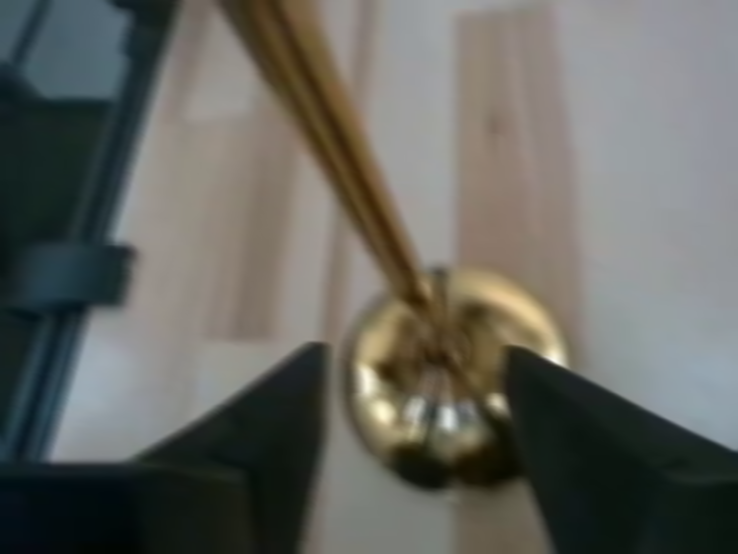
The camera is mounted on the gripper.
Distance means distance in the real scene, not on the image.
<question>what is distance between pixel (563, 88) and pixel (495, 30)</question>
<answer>About 4.0 centimeters, straight-line.</answer>
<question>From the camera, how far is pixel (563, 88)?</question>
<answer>Its depth is about 17.4 centimeters.</answer>
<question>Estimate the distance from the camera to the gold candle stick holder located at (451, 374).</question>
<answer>About 12.5 centimeters from the camera.</answer>
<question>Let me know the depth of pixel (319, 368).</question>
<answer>Looks like 9.2 centimeters.</answer>
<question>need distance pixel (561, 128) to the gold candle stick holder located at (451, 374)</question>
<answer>It's about 9.7 centimeters.</answer>
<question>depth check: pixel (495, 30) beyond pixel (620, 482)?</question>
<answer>yes</answer>
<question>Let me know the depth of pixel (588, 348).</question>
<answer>Pixel (588, 348) sits about 13.9 centimeters away.</answer>
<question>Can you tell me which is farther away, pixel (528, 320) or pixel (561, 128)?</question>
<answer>Pixel (561, 128) is farther.</answer>
